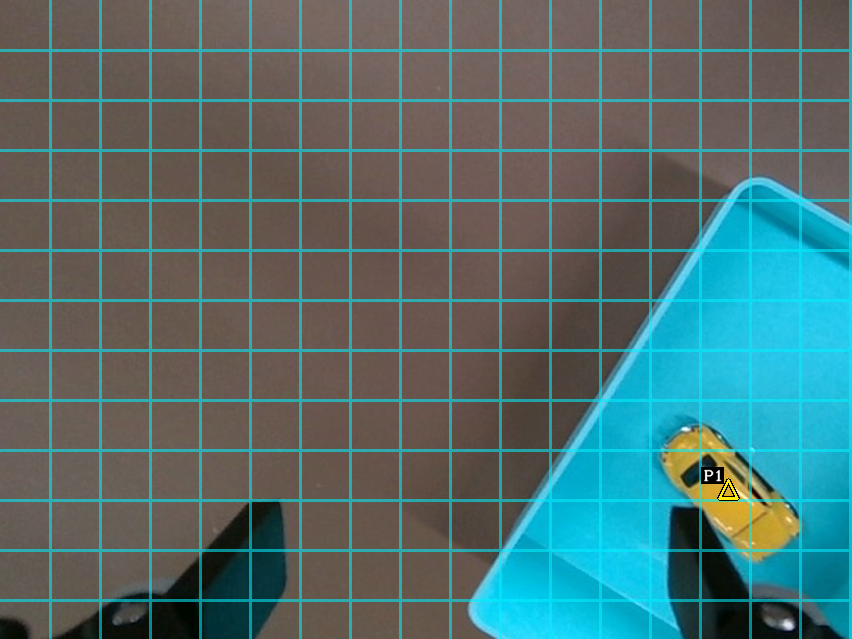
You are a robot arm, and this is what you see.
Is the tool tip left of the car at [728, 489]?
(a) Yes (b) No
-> (a)
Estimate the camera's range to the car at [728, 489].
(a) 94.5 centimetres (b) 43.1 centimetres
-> (b)
